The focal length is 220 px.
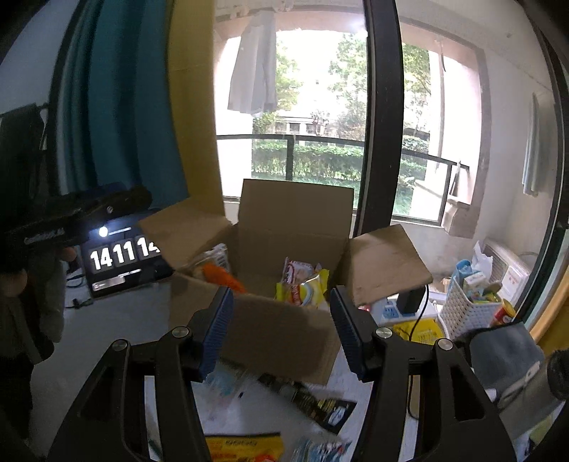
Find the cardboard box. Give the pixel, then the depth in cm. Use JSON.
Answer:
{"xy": [284, 323], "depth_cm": 26.6}

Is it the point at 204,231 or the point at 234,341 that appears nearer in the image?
the point at 234,341

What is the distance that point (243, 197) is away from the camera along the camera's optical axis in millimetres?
518

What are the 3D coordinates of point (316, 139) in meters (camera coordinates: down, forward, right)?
(-0.798, 1.741, 0.299)

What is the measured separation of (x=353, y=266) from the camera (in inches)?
13.94

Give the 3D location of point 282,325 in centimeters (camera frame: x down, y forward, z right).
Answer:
(12.0, 26.6, 0.2)

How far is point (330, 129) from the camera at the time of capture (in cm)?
168.3

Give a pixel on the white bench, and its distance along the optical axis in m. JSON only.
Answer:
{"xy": [117, 320], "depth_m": 0.335}

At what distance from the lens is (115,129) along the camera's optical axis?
0.37 metres

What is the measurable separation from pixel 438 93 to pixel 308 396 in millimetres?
2715

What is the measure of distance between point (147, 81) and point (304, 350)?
0.56 metres

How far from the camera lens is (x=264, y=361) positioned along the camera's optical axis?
270 mm

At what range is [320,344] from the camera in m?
0.26

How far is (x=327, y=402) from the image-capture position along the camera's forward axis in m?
0.22

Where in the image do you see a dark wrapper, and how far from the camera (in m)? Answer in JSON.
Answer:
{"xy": [313, 401], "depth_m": 0.219}

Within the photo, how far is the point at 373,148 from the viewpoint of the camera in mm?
399

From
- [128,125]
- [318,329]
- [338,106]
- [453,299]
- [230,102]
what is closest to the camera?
[318,329]

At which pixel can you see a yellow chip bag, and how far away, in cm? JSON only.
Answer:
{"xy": [302, 290], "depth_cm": 35.1}

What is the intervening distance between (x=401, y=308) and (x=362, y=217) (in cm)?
21.6

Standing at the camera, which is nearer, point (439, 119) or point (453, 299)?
point (453, 299)

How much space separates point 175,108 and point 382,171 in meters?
0.44

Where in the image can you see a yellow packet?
(245,446)
